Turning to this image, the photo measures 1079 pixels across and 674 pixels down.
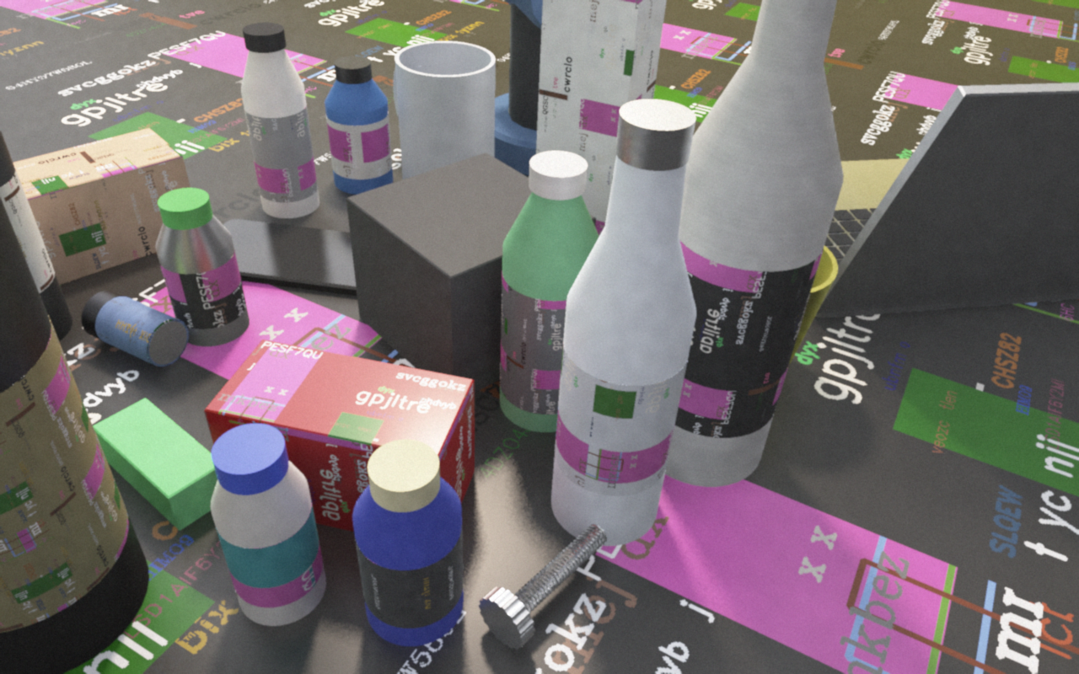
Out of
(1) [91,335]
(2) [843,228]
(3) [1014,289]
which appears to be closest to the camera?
(1) [91,335]

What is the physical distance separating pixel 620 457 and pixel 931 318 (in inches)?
13.58

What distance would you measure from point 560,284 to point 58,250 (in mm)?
389

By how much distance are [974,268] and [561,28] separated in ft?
1.116

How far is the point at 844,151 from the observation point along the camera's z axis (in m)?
0.850

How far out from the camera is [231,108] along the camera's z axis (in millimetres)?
868

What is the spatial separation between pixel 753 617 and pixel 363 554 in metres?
0.196

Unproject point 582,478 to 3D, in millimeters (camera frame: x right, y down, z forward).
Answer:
(22, 72, 421)

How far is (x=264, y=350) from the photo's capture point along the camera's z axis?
17.76 inches

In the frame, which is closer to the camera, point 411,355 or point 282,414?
point 282,414

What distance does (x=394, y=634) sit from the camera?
39.1 centimetres

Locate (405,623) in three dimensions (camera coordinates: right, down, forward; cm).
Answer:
(-6.2, 13.2, 38.3)

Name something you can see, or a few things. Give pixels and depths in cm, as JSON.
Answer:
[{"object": "bottle", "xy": [627, 336], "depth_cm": 36.0}]

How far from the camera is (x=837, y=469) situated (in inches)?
19.60

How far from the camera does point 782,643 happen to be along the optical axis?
1.329 feet

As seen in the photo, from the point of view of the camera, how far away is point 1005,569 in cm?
44.6

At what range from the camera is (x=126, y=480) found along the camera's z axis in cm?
46.8

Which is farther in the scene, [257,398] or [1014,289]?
[1014,289]
